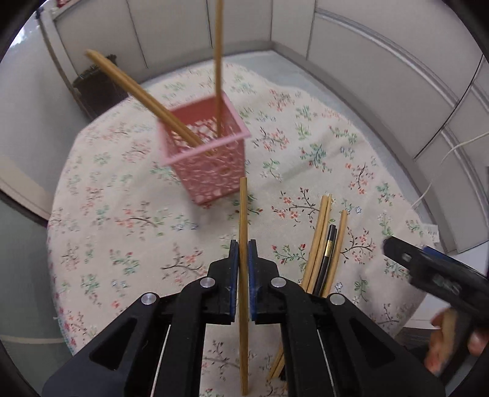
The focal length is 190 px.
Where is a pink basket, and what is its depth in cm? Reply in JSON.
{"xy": [209, 177], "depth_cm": 19.1}
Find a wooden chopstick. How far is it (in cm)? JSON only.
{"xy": [114, 73], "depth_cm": 11.5}
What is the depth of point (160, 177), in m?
0.251
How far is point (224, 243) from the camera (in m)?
0.212
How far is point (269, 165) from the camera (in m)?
0.253
